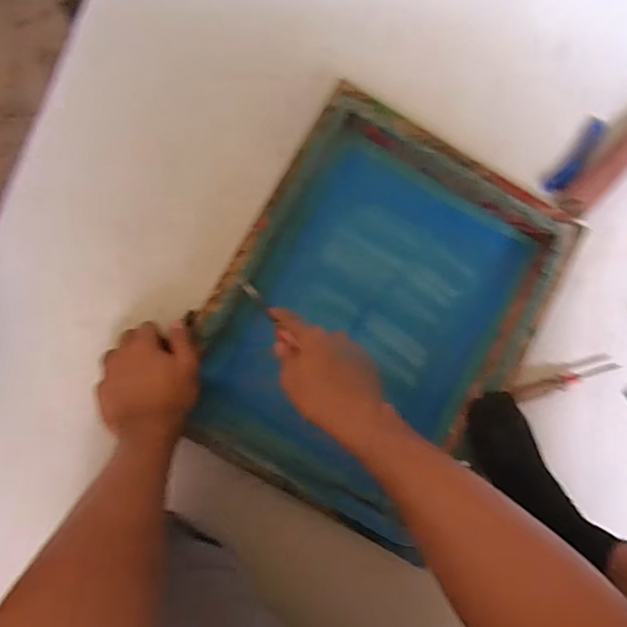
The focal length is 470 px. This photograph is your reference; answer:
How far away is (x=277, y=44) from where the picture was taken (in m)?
0.61

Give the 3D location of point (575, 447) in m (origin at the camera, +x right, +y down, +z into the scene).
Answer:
(0.325, 0.166, 0.588)

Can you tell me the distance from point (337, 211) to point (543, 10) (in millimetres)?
420

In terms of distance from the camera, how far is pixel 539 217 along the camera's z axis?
0.59m

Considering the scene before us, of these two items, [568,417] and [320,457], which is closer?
[320,457]

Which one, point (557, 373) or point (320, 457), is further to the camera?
point (557, 373)

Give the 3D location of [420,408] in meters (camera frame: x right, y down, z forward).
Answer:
(0.135, 0.120, 0.595)

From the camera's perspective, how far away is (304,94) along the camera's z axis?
23.70 inches

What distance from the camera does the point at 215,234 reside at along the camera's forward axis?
589 mm

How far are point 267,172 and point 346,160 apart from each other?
9.9 centimetres

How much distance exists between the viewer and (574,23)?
2.216 ft

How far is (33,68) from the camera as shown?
22.70 inches

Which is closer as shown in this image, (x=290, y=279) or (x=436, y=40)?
(x=290, y=279)

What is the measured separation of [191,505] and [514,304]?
17.52 inches

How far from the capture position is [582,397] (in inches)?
23.60

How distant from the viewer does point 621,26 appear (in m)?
0.69

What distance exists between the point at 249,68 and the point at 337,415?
0.45m

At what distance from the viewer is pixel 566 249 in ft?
1.92

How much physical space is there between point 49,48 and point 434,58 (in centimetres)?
51.2

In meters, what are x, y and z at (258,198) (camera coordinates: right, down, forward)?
(-0.069, -0.144, 0.590)

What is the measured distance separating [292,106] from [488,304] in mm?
353
